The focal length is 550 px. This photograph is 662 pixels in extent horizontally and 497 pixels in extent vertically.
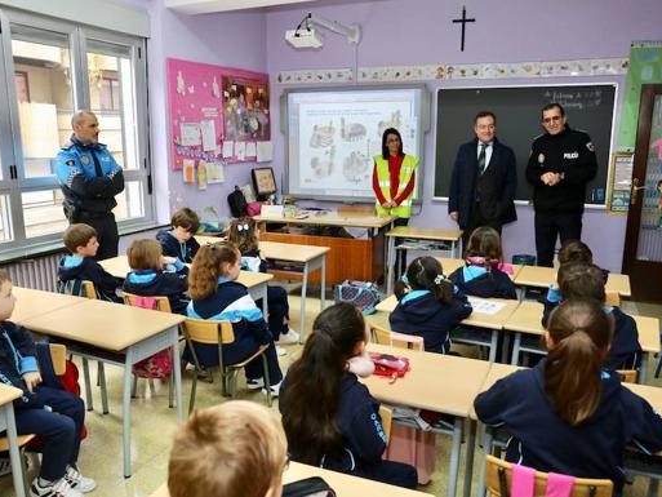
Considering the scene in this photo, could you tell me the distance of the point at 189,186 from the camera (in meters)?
5.67

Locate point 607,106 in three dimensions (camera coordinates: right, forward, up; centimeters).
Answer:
(263, 526, 135)

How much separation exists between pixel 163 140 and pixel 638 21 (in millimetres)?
4550

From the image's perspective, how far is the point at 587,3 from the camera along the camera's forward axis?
5208 millimetres

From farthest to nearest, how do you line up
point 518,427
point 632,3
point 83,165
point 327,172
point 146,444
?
point 327,172 → point 632,3 → point 83,165 → point 146,444 → point 518,427

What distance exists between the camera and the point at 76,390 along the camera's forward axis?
2738mm

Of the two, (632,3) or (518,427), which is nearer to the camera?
(518,427)

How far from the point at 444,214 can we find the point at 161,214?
3025 millimetres

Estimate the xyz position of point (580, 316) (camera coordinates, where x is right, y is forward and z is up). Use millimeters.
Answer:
(748, 1658, -205)

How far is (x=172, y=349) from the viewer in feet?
9.24

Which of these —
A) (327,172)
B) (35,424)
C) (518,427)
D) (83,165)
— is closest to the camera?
(518,427)

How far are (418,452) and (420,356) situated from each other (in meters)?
0.45

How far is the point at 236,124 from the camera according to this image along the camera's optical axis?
622 centimetres

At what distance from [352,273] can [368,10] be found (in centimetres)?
292

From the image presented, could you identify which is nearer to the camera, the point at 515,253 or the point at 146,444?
the point at 146,444

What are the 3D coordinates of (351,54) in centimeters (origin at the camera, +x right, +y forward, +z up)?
(23, 625, 219)

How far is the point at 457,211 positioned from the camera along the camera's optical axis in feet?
17.3

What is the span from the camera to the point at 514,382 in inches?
65.3

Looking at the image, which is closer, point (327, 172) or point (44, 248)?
point (44, 248)

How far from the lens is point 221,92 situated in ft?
19.5

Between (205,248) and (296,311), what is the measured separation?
2.15 metres

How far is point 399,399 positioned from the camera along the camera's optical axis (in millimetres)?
1950

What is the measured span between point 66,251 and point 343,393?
355 centimetres
